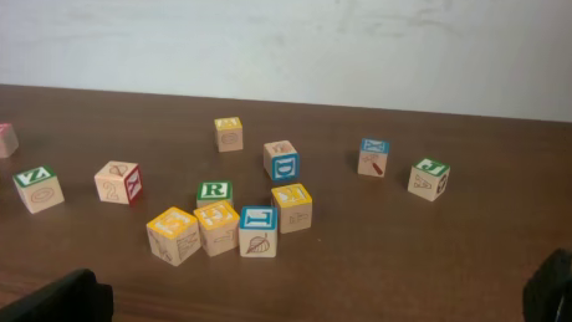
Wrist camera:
In standard image coordinates, where y grows downward, which of the yellow block located at column 173, row 221 or the blue-faced cube located at column 281, row 156 has the smaller y value? -> the blue-faced cube
Coming at the blue-faced cube located at column 281, row 156 from the side opposite the yellow block located at column 173, row 221: is that the right or left in the camera image? -> right
To swap the places of the blue-faced cube located at column 281, row 156 and the yellow block located at column 173, row 221, which way in the image must the blue-faced cube located at column 281, row 156 move, left or right? -> left
